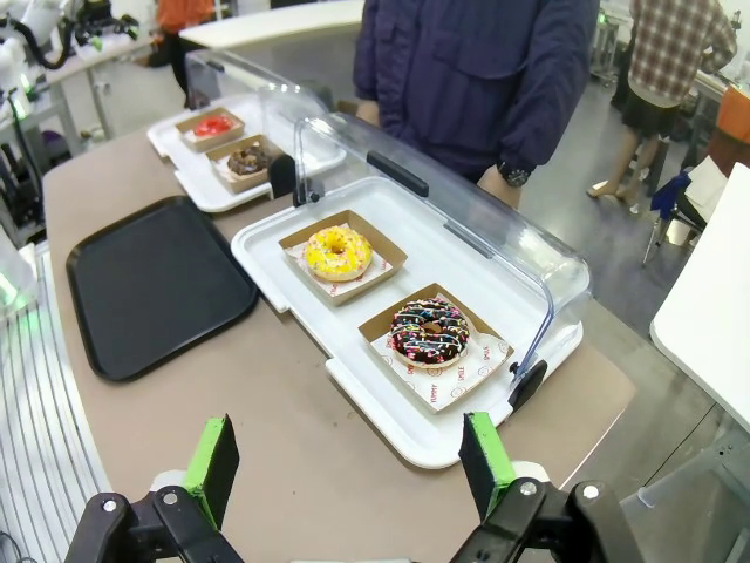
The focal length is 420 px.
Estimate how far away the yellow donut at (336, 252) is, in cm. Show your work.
Real span ≈ 9.1 cm
Opposite edges: (305, 253), (370, 253)
Span in the image = 370 - 305 = 65 px
Distance = focal length * real span / span in the image = 420 * 9.1 / 65 = 58.8 cm
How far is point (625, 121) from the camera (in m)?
2.007
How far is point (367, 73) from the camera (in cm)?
87.3
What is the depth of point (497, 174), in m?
0.811
